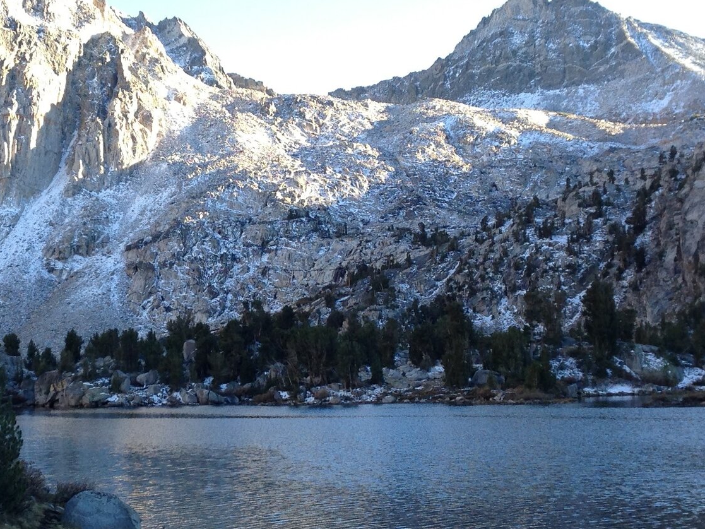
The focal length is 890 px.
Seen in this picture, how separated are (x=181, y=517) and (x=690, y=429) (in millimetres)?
41541

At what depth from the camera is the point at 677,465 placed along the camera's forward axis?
45.4m

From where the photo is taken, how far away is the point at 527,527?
31.1 meters

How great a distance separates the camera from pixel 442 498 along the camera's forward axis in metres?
36.8

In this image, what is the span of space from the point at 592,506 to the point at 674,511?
266 centimetres

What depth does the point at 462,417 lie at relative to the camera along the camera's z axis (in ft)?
267

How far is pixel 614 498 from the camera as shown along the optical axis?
36.3 m

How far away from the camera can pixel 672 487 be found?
38841 millimetres

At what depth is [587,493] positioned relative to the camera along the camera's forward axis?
123ft

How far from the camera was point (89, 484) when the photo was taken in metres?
36.2

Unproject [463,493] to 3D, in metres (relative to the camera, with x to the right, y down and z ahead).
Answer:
(4.41, 9.57, 37.82)

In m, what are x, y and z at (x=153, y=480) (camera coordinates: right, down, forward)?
(-10.11, 11.01, 43.61)

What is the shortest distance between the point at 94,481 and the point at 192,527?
12631 millimetres

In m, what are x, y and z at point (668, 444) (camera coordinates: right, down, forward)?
(17.71, 10.50, 54.94)

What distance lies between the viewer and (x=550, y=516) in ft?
107
